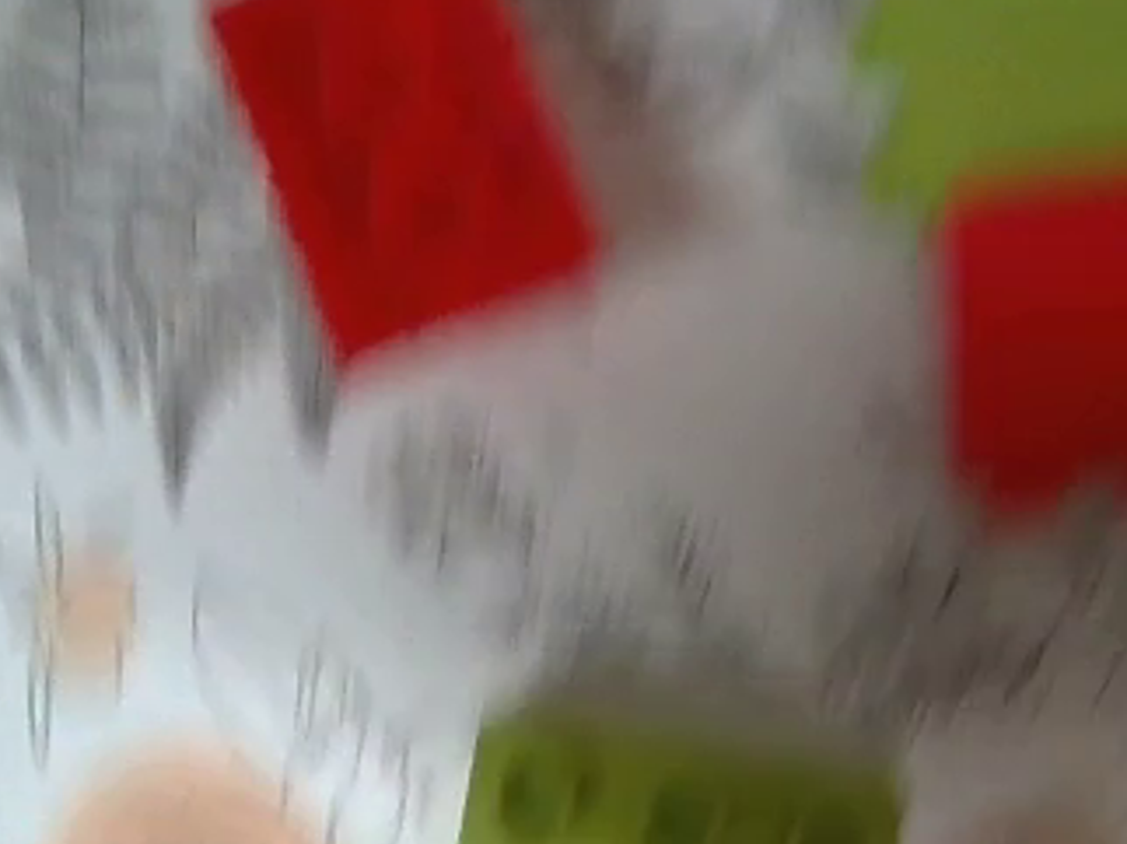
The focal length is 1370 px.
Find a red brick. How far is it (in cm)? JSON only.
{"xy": [404, 124], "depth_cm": 14.9}
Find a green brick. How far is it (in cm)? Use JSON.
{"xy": [1062, 61], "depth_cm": 15.2}
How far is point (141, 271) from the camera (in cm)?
17.4
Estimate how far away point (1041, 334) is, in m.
0.142
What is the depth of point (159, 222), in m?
0.174
